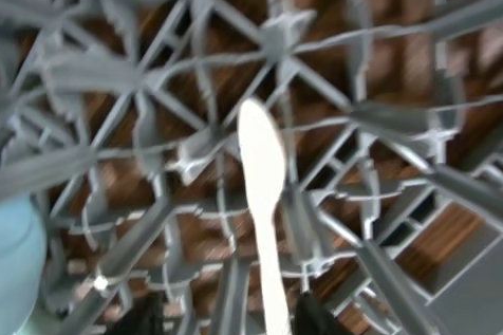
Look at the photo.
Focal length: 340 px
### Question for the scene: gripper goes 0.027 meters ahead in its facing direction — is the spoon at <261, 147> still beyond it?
yes

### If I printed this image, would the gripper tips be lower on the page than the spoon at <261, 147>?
Yes.

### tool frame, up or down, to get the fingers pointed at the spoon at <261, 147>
The gripper should go up.

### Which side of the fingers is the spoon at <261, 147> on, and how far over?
It's 0.5 inches to the right.

